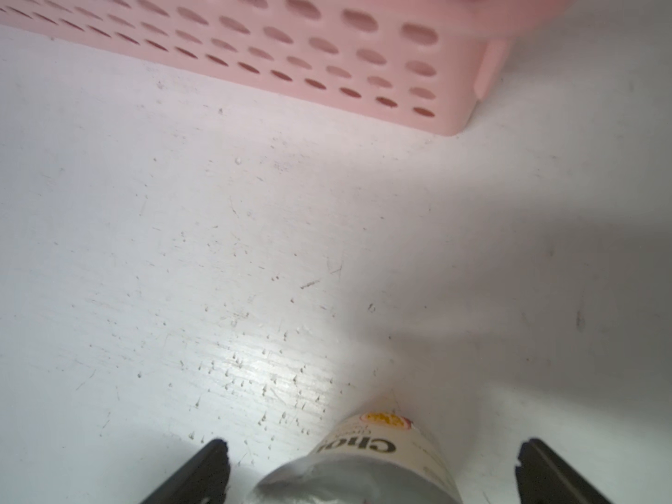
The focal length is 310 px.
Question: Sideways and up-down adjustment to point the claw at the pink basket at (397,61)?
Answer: Right: 0.2 inches, up: 3.9 inches.

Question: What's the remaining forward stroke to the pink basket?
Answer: 1.5 inches.

